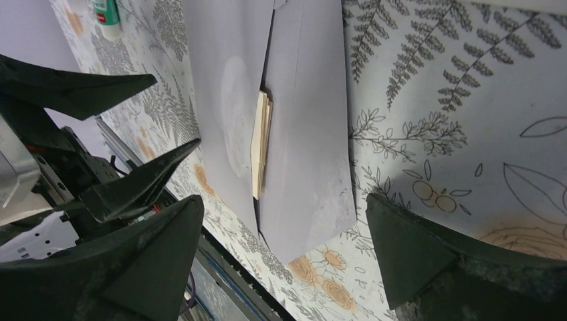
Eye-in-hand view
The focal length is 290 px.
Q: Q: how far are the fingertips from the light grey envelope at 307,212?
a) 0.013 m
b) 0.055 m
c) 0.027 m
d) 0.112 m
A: b) 0.055 m
